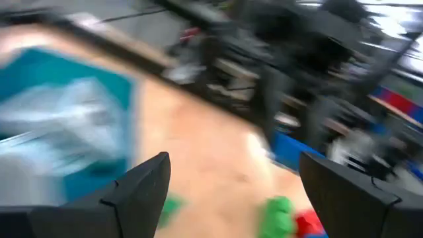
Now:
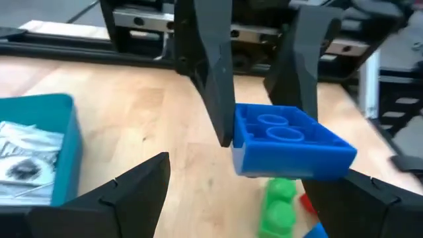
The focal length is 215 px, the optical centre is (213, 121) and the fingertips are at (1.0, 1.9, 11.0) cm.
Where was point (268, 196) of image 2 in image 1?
[270, 210]
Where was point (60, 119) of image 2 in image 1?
[118, 98]
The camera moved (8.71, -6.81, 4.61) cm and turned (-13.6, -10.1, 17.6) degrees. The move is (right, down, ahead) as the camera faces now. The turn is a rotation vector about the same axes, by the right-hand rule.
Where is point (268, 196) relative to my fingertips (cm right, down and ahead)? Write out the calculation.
Match in image 1: (270, 210)
Lens distortion: small
Without the rotation = (270, 210) rotated by (13.6, 10.1, -17.6) degrees = (325, 133)
Disparity in y = 133 - 196 = -63 px
Pixels from centre = 133 - 121 = 12 px
Depth = (focal length · move down - pixels from centre · move ahead) / disparity = (215 · (-6.81) - 12 · 4.61) / (-63) = (-1464.15 - 55.32) / (-63) = -1519.47 / (-63) = 24.1 cm
Right of the camera = (x - centre x) · depth / focal length = (268 - 213) · 24.1 / 215 = 6.2 cm
Down from the camera = (y - centre y) · depth / focal length = (196 - 121) · 24.1 / 215 = 8.4 cm
Offset = (right, down, depth) - fingertips = (6.2, 8.4, 24.1) - (1.0, 1.9, 11.0) = (5.2, 6.5, 13.1) cm
Between the fingers? no
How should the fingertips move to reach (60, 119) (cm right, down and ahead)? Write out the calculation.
Match in image 1: (118, 98)
Lens distortion: small
Without the rotation = (118, 98) rotated by (13.6, 10.1, -17.6) degrees = (147, 72)
Disparity in x = 147 - 60 = 87 px
Pixels from centre = 147 - 213 = -66 px
Depth = (focal length · move right - pixels from centre · move ahead) / disparity = (215 · 8.71 - (-66) · 4.61) / 87 = (1872.65 - (-304.26)) / 87 = 2176.91 / 87 = 25.0 cm
Right of the camera ≈ -18.0 cm
Down from the camera ≈ -0.2 cm
Offset = (right, down, depth) - fingertips = (-18.0, -0.2, 25.0) - (1.0, 1.9, 11.0) = (-19.0, -2.1, 14.0) cm
Between the fingers? no
